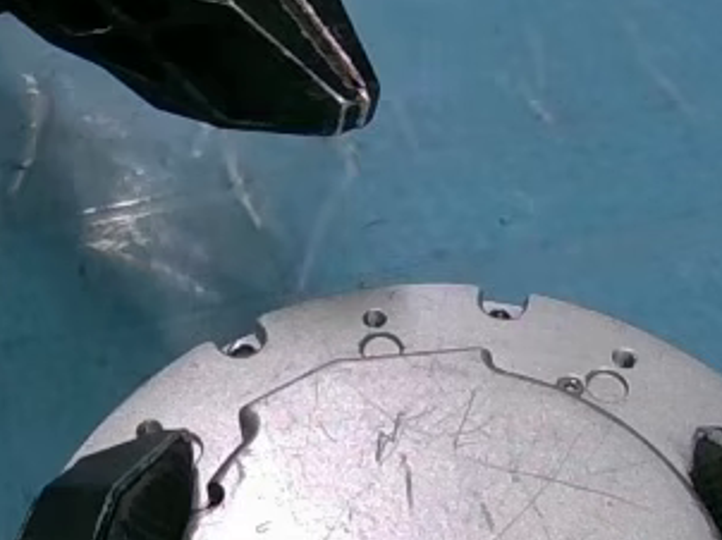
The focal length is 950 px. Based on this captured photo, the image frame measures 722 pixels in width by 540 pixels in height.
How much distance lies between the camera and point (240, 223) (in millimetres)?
202

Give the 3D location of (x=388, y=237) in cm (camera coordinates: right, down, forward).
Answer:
(0.6, -0.6, 20.2)

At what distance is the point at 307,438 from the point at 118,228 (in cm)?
11.3

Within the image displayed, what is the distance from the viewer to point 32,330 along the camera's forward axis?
0.580 ft

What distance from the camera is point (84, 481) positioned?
0.08 meters

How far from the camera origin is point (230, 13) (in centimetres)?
11.2

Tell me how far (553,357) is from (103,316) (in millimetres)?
100

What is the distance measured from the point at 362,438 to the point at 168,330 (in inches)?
3.53

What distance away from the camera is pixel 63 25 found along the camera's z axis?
0.425 ft

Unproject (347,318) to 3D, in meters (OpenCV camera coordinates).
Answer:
(-0.002, 0.006, 0.115)

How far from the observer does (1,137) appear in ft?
0.71

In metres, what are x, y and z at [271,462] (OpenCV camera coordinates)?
(-0.009, 0.020, 0.096)

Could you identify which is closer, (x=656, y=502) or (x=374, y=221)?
(x=656, y=502)

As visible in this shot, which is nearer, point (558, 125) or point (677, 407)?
point (677, 407)

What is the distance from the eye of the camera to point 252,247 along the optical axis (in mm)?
198

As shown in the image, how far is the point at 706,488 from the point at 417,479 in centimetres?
3.0

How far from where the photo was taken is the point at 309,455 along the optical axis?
0.10 metres

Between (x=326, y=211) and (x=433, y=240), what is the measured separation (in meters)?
0.02

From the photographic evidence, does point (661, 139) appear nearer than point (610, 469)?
No

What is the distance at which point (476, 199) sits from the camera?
0.21m

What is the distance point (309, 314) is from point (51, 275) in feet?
0.30
